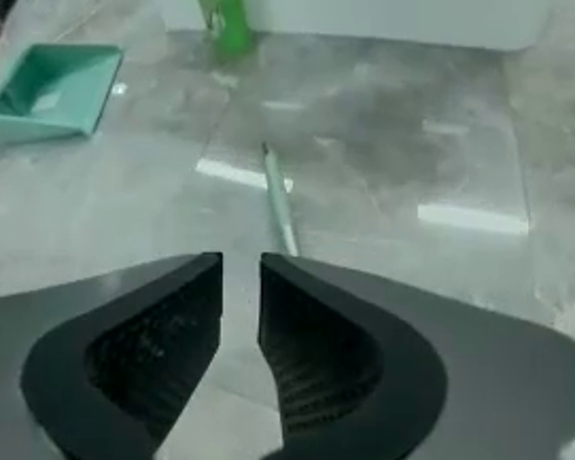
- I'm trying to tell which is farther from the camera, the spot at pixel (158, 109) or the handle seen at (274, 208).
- My answer is the spot at pixel (158, 109).
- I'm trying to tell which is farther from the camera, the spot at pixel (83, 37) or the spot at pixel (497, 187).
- My answer is the spot at pixel (83, 37).
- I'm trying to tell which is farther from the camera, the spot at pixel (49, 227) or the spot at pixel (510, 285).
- My answer is the spot at pixel (49, 227).
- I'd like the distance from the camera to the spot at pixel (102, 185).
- About 0.439 m from the camera.
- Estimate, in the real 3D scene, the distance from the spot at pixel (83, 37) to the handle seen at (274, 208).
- Just about 0.686 m.
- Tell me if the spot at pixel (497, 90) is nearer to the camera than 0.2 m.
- no
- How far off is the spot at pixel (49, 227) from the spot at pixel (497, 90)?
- Estimated: 0.690 m.
